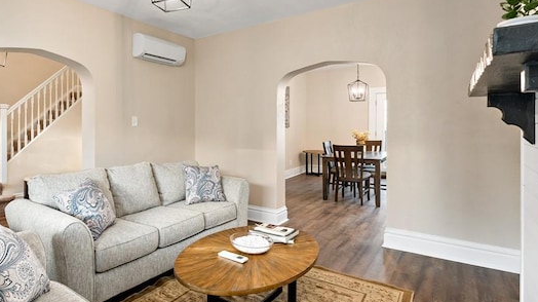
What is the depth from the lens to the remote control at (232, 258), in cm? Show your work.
Opposite edges: (217, 252), (247, 261)
True span across the view ≈ 18.6 cm
Apparent span = sqrt((247 - 217)^2 + (261 - 252)^2) = 31 px
Focal length ≈ 320 px
Distance = focal length * true span / apparent span = 320 * 18.6 / 31 = 192.0 cm
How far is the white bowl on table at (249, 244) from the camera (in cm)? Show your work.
Opposite edges: (230, 242), (273, 243)
True span across the view ≈ 27.4 cm
Apparent span = sqrt((273 - 230)^2 + (243 - 242)^2) = 43 px
Distance = focal length * true span / apparent span = 320 * 27.4 / 43 = 203.9 cm
